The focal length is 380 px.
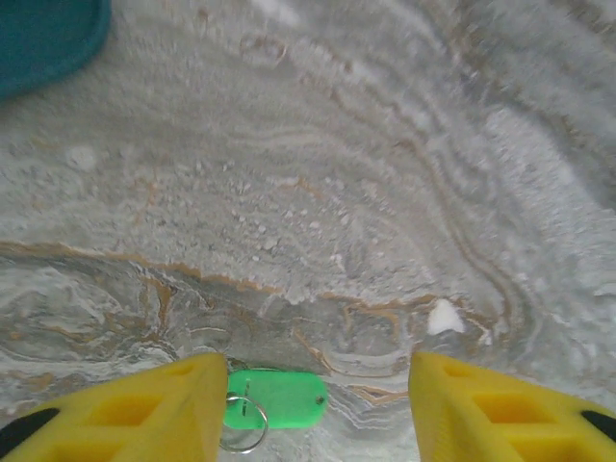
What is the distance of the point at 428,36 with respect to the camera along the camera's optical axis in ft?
0.70

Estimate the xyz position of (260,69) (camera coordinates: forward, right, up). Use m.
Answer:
(0.178, -0.025, 0.077)

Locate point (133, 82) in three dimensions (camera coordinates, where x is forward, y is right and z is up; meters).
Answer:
(0.159, -0.076, 0.063)

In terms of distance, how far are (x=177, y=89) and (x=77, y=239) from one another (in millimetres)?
75

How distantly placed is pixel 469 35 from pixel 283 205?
159mm

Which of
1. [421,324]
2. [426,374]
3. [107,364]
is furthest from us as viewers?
[421,324]

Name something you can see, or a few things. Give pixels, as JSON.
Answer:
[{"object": "thin metal keyring", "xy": [243, 423]}]

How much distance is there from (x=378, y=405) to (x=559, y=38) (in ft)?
0.85

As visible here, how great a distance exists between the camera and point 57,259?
0.14 meters

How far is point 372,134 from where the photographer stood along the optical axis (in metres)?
0.19

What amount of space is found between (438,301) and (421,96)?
0.362ft

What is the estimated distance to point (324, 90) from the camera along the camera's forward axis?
0.19 meters

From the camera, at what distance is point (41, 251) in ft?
0.46

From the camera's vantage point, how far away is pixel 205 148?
0.16 m

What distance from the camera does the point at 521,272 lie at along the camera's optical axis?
210 millimetres

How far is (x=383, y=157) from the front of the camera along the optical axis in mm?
192

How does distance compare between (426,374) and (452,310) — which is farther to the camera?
(452,310)

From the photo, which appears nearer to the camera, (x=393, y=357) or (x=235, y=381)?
(x=235, y=381)
